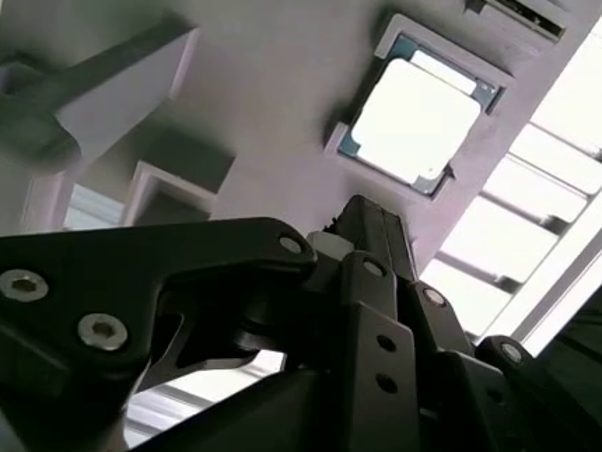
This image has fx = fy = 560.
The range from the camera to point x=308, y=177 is 26.0 cm.
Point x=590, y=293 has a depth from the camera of 28.1 cm.
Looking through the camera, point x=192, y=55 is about 23.8 cm away.
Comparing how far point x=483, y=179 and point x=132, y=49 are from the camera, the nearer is point x=132, y=49.
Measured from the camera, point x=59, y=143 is 11.9 cm away.
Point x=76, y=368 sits 7.0 cm from the camera.
